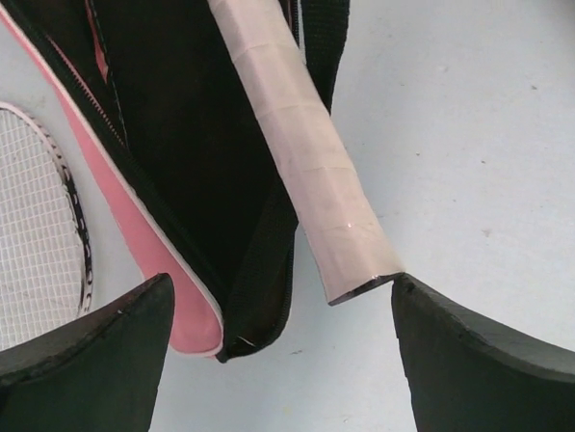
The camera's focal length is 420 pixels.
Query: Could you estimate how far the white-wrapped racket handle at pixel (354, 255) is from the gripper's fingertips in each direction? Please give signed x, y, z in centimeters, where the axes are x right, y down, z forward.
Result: (2.4, -1.1, -1.4)
